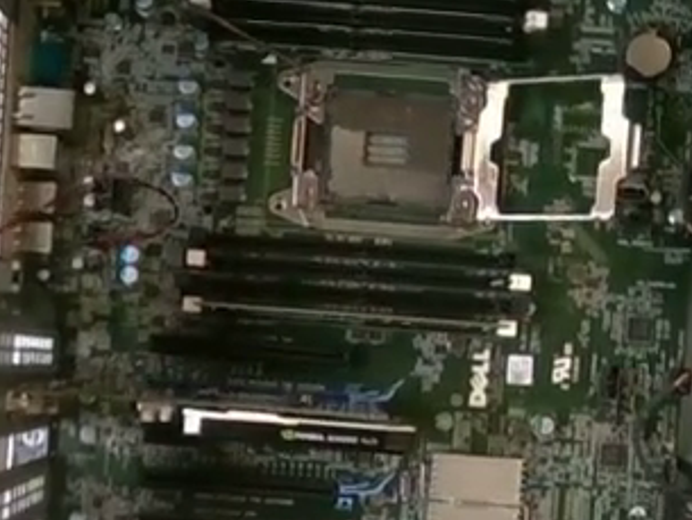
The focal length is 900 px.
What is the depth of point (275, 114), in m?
0.407
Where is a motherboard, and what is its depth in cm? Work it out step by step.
Location: (357, 221)
Opposite edges: (23, 283), (686, 300)
Span in pixels = sqrt((686 - 23)**2 + (300 - 283)**2) = 663 px
Actual span ~ 30.1 cm
Distance = focal length * actual span / span in pixels = 900 * 30.1 / 663 = 40.9 cm
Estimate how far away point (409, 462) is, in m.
0.411
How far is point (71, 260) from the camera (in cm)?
40.7
